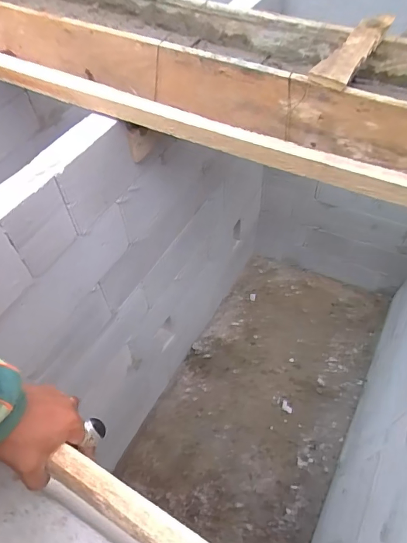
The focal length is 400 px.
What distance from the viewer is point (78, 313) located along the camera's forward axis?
1.116m

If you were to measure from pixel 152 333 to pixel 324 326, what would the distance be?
3.689ft

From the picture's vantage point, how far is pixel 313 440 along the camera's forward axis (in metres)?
1.972

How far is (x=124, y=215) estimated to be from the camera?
1105mm

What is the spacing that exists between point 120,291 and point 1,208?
575 mm

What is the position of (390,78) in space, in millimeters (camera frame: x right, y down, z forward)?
(390, -403, 841)

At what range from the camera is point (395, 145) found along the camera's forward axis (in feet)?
2.329

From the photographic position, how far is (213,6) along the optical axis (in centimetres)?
90.3

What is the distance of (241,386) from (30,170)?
1.620 metres

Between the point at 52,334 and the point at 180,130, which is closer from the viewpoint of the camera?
the point at 180,130

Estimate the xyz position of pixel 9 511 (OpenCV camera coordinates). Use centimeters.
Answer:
(-23.0, 28.4, 47.7)

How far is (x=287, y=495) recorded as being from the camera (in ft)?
6.021

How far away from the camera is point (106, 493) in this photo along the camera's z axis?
0.432 m

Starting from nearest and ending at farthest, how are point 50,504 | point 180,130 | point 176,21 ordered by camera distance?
point 50,504 → point 180,130 → point 176,21

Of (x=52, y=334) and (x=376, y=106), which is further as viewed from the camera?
(x=52, y=334)

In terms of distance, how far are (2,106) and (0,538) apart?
1551mm

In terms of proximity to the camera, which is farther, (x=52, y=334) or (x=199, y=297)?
(x=199, y=297)

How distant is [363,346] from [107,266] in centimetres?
158.4

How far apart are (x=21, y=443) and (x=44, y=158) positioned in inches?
23.15

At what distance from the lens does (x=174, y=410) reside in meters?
2.006

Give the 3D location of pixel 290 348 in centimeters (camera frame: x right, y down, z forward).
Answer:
(48.8, 43.2, 226.6)

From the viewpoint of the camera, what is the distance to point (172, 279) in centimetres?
161.8

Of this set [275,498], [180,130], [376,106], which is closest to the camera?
[376,106]
